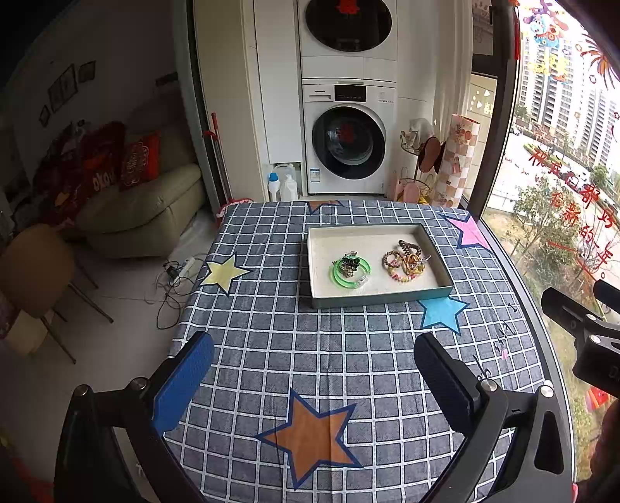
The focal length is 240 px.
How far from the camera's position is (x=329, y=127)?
1.318 meters

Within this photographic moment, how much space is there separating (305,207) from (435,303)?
1.438 ft

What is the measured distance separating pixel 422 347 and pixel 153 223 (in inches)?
52.19

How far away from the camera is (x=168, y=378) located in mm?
72

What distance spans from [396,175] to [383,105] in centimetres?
49.6

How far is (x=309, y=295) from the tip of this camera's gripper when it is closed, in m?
0.338

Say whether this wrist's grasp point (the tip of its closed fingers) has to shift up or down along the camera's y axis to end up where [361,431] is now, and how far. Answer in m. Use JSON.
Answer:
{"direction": "down", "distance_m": 0.212}

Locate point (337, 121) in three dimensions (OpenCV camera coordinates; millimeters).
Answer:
(151, -870, 1266)

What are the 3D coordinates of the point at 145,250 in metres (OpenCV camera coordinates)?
(-0.993, -0.081, 1.176)

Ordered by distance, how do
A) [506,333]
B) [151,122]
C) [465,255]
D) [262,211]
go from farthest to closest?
[151,122] → [262,211] → [465,255] → [506,333]

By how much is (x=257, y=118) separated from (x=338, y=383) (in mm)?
1372

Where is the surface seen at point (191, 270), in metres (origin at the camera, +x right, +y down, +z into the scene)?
(-0.719, 0.034, 1.290)

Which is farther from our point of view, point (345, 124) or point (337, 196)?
point (337, 196)

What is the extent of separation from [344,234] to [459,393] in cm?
52.6

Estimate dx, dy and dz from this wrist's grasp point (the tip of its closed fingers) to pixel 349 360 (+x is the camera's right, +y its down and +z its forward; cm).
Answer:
(6.2, 12.3, 23.9)

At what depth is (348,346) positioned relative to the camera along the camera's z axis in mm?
389

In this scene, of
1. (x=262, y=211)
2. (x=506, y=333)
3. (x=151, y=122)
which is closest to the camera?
(x=506, y=333)

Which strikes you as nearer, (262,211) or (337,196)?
(262,211)

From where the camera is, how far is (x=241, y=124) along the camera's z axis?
108.1 cm

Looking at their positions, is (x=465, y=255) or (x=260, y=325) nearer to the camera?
(x=260, y=325)

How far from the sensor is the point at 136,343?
37.73 inches

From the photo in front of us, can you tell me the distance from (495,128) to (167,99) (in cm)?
200.9

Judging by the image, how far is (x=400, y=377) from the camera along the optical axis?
340 mm

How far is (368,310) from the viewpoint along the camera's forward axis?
0.437m

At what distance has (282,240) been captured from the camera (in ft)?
1.923

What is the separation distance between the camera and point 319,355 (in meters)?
0.379

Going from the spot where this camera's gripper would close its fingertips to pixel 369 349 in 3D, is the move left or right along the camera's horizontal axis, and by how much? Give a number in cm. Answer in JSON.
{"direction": "right", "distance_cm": 9.8}
